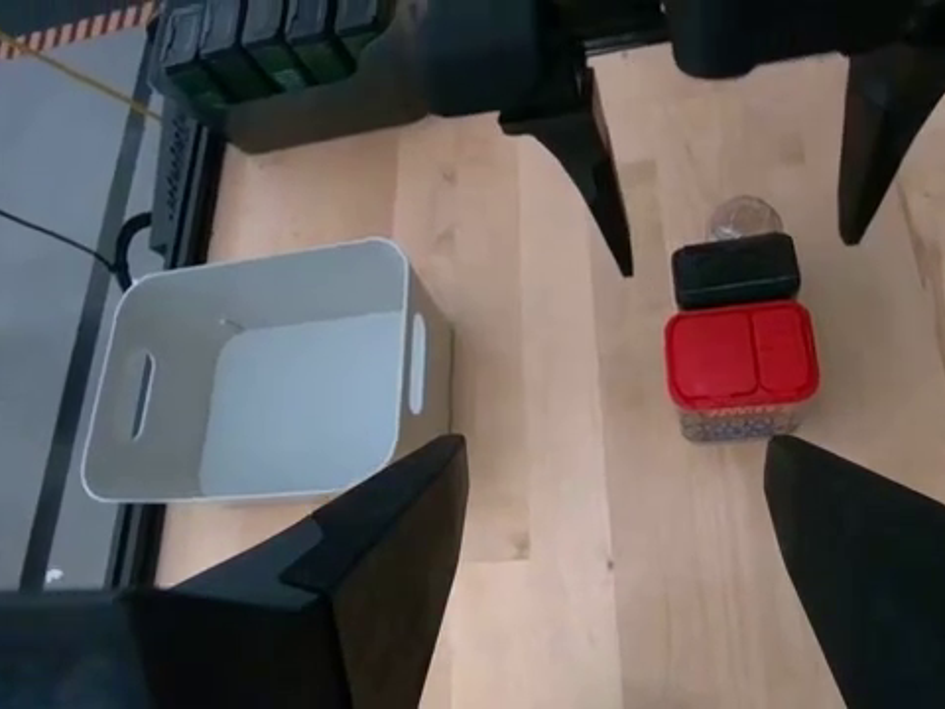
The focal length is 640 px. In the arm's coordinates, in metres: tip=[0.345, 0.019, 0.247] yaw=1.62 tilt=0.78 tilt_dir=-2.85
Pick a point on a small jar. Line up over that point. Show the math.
Small jar: pixel (741, 213)
Where the gripper would land: (688, 578)
Offset right in the image ≈ 0.044 m
Offset up in the image ≈ 0.174 m
Image right, in the arm's axes = (cos(yaw), sin(yaw)) = (cos(1.62), sin(1.62)) = (-0.049, 0.999)
Image up, in the arm's axes = (-sin(yaw), cos(yaw)) = (-0.999, -0.049)
Move = offset right × image right + offset up × image up = 0.044 × (-0.049, 0.999) + 0.174 × (-0.999, -0.049) = (-0.176, 0.035) m
Goal = tip + move = (0.345, 0.019) + (-0.176, 0.035) = (0.169, 0.054) m
Distance to move = √((-0.176)² + 0.035²) = 0.179 m
Lined up already (within 0.02 m)? 0.179 ≥ 0.02, so no
